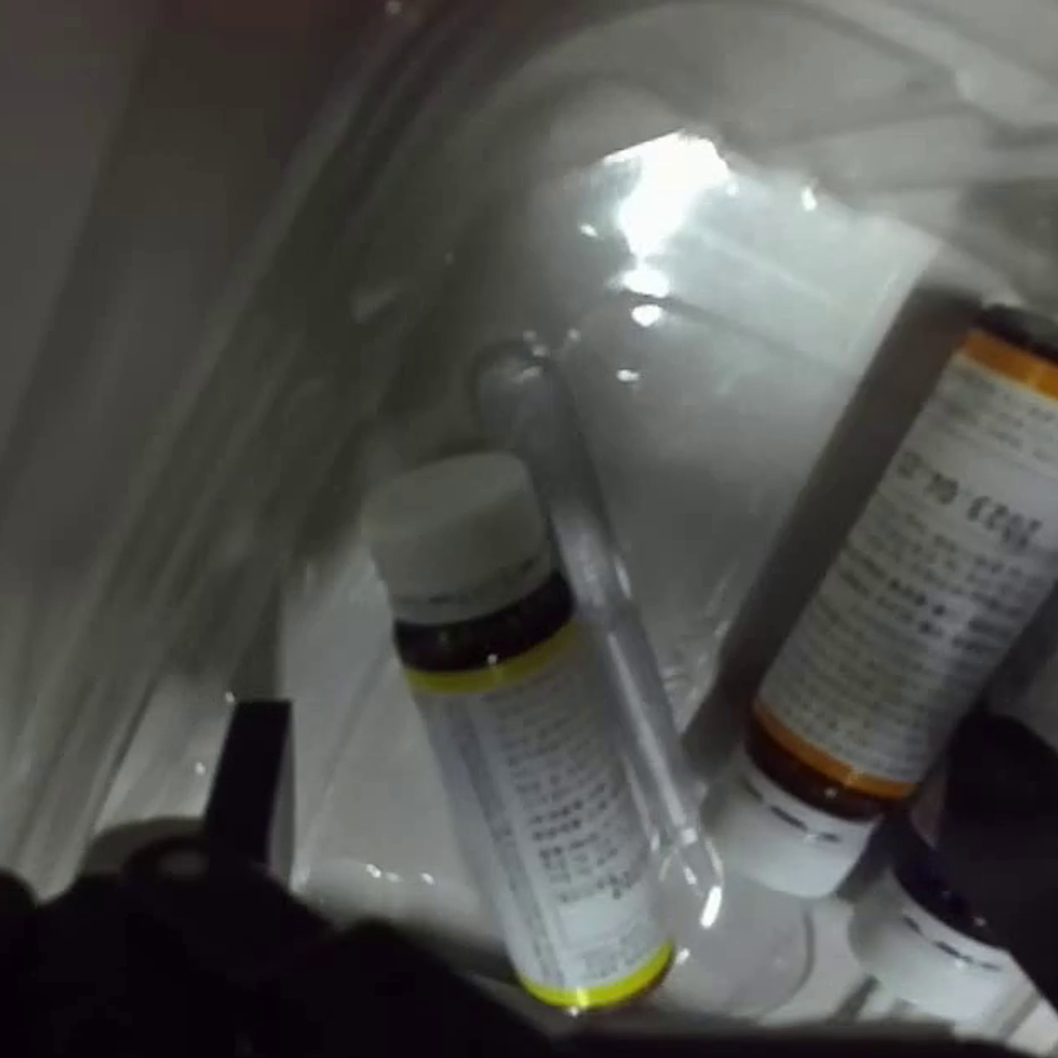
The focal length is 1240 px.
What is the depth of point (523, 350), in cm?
16.0
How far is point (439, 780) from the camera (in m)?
0.19
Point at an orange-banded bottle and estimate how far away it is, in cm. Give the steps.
Position in the image: (1043, 415)
Opposite edges: (840, 551), (1005, 654)
Size in the image = √((1005 − 840)² + (654 − 551)²) = 195 px
Physical size ≈ 2.4 cm
Depth = focal length × physical size ÷ size in the image = 1240 × 2.4 ÷ 195 = 15.3 cm
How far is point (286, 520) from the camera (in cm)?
16.9
